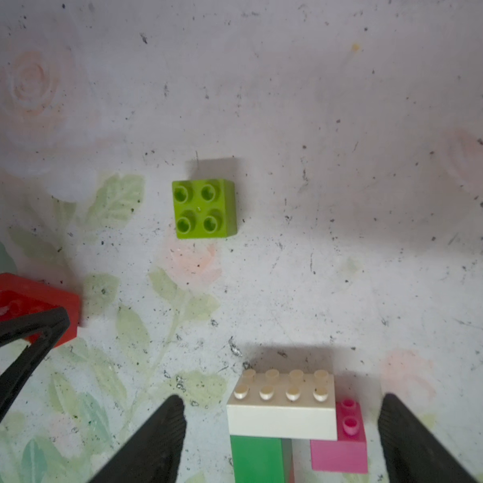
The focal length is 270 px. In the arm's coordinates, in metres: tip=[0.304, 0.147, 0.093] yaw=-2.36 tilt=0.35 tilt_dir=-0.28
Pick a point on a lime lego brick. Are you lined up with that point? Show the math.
Lime lego brick: pixel (204, 198)
Spot straight below the gripper: (305, 314)
Gap right in the picture: about -0.056 m
Gap up in the picture: about 0.068 m
Picture right, in the arm's axes = (cos(yaw), sin(yaw)) = (cos(-2.36), sin(-2.36)) = (-0.710, -0.704)
Picture up, in the arm's axes = (-sin(yaw), cos(yaw)) = (0.704, -0.710)
Move = gap right * picture right + gap up * picture up = -0.056 * (-0.710, -0.704) + 0.068 * (0.704, -0.710) = (0.088, -0.009) m
Goal = tip + move = (0.304, 0.147) + (0.088, -0.009) = (0.392, 0.138) m
Length of the move = sqrt(0.088^2 + (-0.009)^2) = 0.088 m
Lined up (within 0.02 m)? 0.088 >= 0.02, so no
